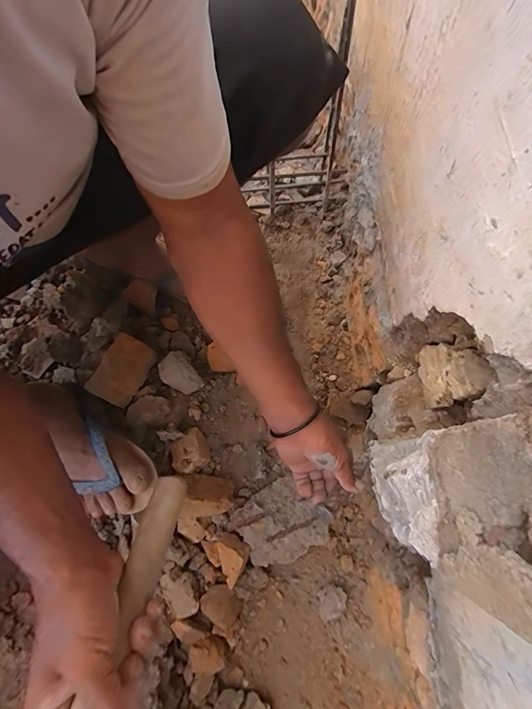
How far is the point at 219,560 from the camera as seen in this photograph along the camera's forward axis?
57.5 cm

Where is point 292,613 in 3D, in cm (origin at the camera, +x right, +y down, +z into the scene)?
(4.3, 42.0, 58.9)

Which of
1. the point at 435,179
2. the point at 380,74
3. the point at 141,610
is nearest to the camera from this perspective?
the point at 141,610

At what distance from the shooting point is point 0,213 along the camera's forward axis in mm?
242

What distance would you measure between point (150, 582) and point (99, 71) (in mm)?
361

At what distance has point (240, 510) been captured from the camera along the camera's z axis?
0.595 metres

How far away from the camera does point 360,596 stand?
22.90 inches

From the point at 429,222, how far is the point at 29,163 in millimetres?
324

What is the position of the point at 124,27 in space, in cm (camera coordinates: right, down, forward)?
(-7.2, -16.7, 18.5)

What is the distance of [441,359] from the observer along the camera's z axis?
1.280ft

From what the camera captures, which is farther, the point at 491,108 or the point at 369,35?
the point at 369,35

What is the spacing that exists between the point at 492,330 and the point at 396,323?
0.707 feet

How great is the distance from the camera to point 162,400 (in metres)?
0.597

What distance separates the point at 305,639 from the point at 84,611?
467mm

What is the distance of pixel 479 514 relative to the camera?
0.200 m

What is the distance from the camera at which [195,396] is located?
651 mm

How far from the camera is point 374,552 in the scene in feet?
1.917

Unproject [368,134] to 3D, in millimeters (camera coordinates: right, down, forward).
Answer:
(145, -312, 515)

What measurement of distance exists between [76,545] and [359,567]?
0.469m

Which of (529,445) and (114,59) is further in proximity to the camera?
(114,59)

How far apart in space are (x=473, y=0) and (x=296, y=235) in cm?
51.2

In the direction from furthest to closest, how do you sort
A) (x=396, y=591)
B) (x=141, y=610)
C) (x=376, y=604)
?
(x=376, y=604), (x=396, y=591), (x=141, y=610)

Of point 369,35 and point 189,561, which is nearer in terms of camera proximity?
point 369,35
